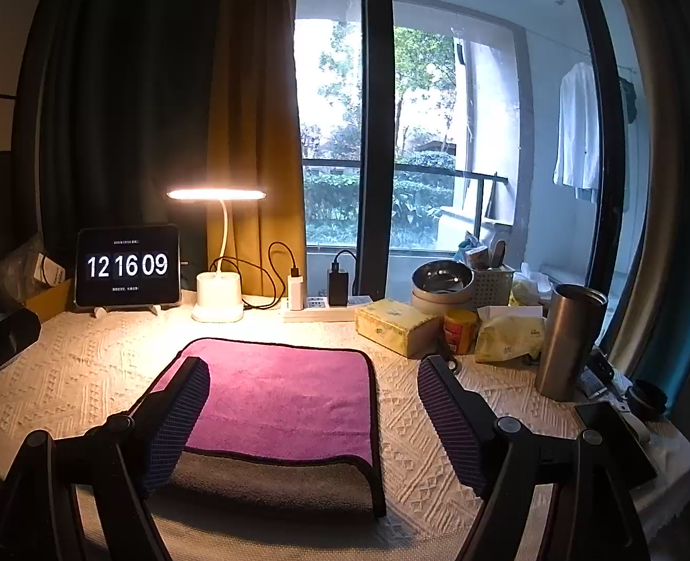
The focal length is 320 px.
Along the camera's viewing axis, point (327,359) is 48 cm out.
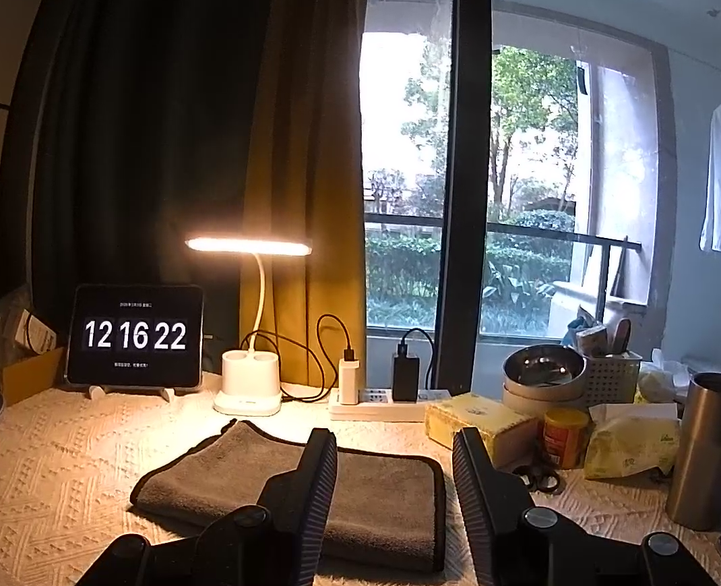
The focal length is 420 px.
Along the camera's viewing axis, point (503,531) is 7 cm out.
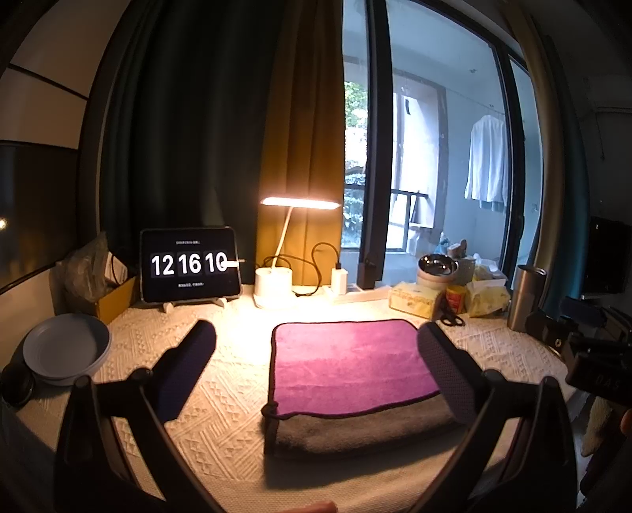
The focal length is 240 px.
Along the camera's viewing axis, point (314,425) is 22 cm out.
